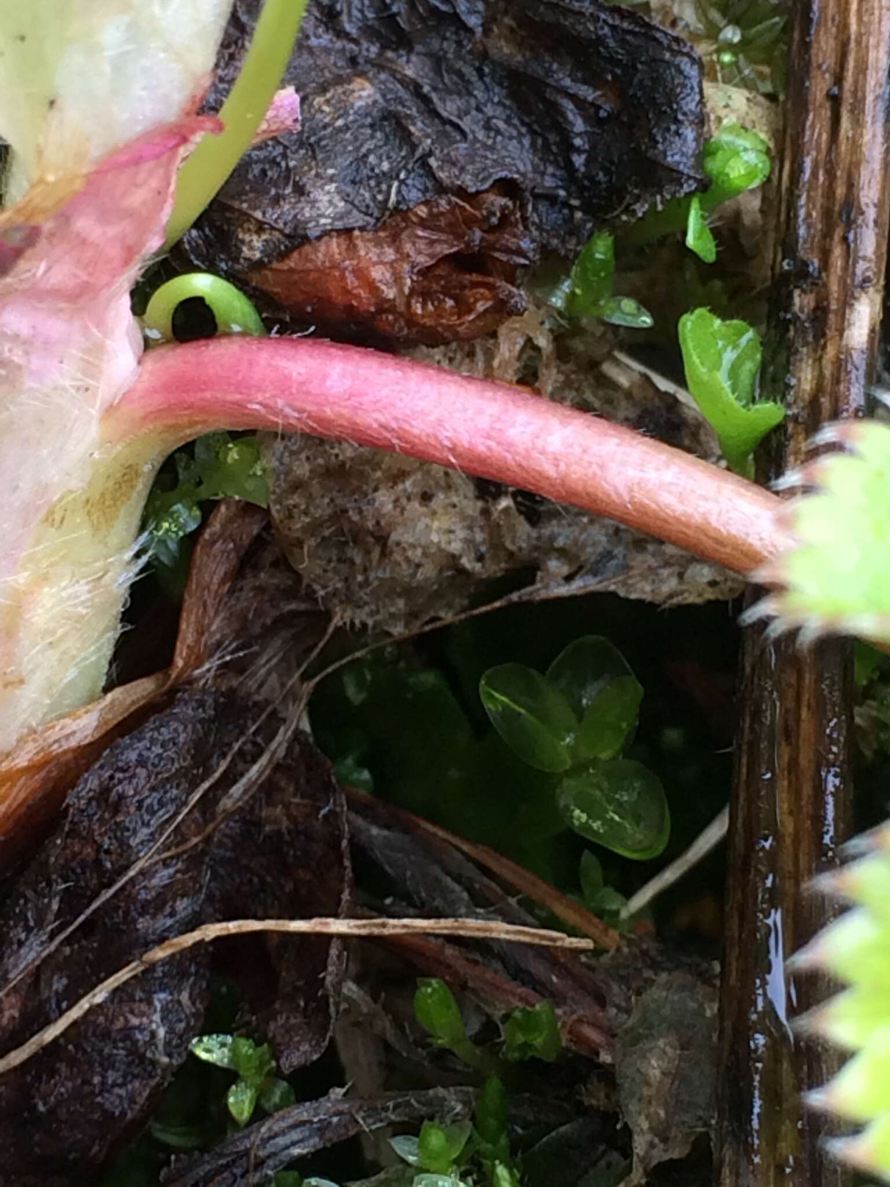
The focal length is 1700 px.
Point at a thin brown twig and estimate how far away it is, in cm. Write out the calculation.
Location: (511, 875)
Opposite edges: (348, 787), (619, 939)
Size in pixels = √((619 − 348)² + (939 − 787)²) = 311 px
Physical size ≈ 1.1 cm
Distance = focal length × physical size ÷ size in pixels = 1700 × 1.1 ÷ 311 = 6.0 cm
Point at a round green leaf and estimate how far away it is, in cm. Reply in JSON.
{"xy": [617, 807], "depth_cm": 5.9}
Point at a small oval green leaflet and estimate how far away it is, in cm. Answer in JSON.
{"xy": [728, 382], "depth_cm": 5.4}
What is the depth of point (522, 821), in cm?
6.1
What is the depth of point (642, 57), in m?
0.05
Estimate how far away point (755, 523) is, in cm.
4.8
